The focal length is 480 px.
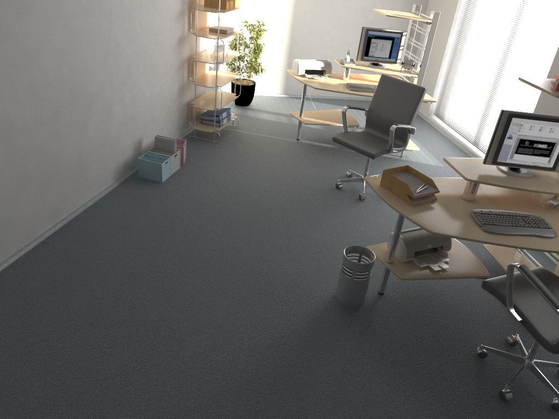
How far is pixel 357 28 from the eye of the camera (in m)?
6.93

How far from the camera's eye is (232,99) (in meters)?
5.62

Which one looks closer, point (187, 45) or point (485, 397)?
point (485, 397)

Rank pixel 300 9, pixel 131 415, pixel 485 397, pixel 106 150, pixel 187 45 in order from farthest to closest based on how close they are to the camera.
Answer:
pixel 300 9
pixel 187 45
pixel 106 150
pixel 485 397
pixel 131 415

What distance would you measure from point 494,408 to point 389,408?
60 centimetres

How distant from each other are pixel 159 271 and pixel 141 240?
413 millimetres

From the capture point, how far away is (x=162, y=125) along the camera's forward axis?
16.4ft

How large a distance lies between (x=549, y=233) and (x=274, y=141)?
3.37 metres

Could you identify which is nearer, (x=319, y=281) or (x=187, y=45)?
(x=319, y=281)

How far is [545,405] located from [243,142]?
3887 mm

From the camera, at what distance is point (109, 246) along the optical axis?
3.56 m

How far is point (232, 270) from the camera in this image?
3.47 meters

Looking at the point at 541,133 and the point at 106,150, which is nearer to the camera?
the point at 541,133

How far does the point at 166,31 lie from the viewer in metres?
4.62

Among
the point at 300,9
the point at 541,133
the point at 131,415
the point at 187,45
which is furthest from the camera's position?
the point at 300,9

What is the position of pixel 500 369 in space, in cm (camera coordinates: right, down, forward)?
(133, 96, 292)

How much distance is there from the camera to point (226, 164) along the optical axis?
16.4ft

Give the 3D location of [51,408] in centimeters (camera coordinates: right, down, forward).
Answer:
(-112, 98, 238)

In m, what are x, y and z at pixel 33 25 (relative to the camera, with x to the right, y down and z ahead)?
(-1.54, -1.15, 3.02)

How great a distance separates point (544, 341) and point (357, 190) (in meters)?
2.55

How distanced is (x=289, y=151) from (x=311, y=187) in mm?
863

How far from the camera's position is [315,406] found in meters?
2.55

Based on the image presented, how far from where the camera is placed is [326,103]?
7152 millimetres
